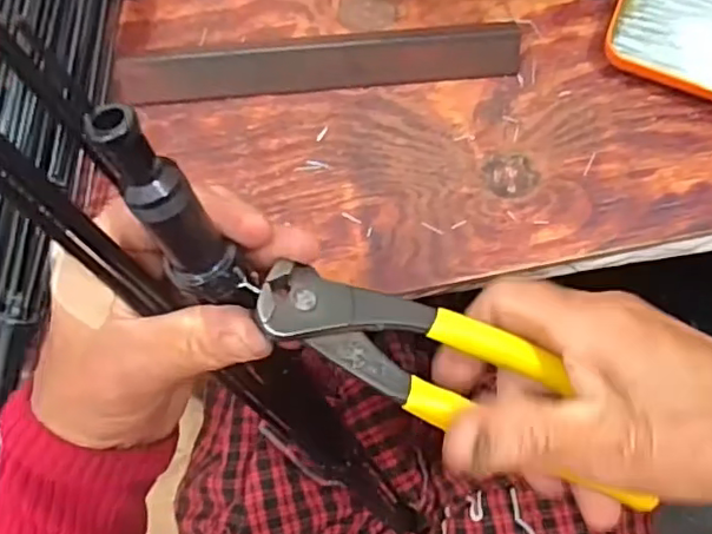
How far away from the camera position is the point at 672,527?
1.055 metres

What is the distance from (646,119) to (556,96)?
5.7 centimetres

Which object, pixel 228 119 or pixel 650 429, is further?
pixel 228 119

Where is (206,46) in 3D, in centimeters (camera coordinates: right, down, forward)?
(-8.9, -13.4, 44.9)

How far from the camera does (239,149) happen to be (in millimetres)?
435

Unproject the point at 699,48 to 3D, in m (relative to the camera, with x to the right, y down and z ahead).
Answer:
(0.216, -0.135, 0.419)

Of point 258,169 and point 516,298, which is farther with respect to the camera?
point 258,169

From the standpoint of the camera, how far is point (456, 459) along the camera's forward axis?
0.206 meters

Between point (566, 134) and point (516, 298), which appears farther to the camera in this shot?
point (566, 134)

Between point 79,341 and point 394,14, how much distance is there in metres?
0.289

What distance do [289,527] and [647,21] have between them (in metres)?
0.432

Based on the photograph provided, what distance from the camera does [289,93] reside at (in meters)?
0.442

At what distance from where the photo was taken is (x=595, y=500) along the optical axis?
0.785 feet

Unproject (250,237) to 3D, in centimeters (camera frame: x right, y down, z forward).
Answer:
(-3.3, -0.9, 23.0)

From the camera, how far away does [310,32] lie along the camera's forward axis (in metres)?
0.447

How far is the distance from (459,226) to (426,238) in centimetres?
2.1

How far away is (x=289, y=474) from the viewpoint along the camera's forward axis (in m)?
0.537

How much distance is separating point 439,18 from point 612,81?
11.5 cm

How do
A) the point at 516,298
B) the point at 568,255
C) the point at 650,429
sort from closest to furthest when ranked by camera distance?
the point at 650,429 → the point at 516,298 → the point at 568,255

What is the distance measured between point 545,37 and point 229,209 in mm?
290

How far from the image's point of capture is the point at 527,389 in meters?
0.266

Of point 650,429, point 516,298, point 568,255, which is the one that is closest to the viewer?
point 650,429

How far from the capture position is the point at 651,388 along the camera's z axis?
21.1cm
